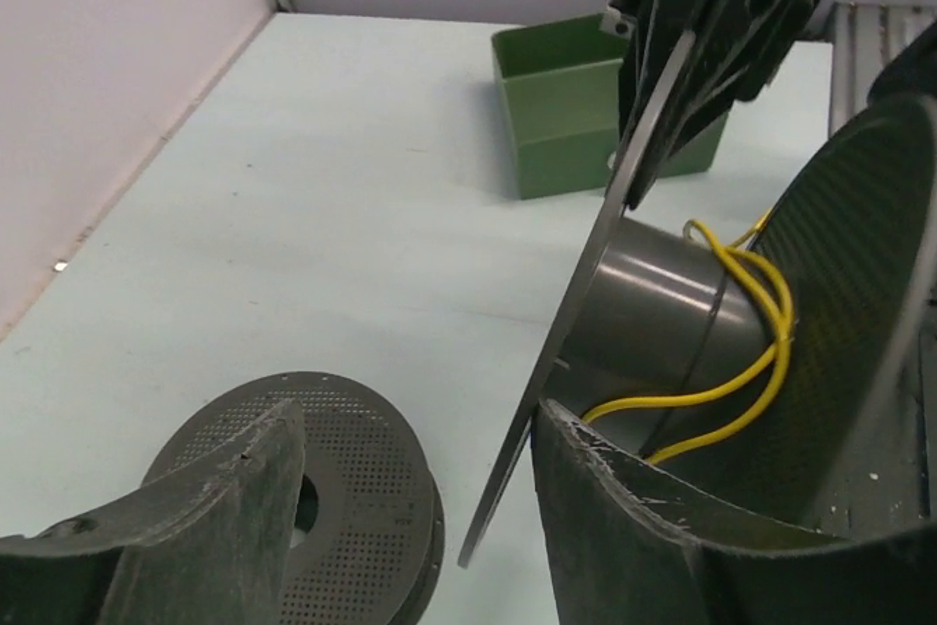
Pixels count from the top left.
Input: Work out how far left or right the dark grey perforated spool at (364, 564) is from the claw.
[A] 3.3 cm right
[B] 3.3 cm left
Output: B
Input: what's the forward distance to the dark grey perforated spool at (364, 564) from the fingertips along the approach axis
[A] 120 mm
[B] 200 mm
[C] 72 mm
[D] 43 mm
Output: D
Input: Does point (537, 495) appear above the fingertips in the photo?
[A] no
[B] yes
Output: A
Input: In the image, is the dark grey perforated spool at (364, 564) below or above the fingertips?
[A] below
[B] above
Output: A
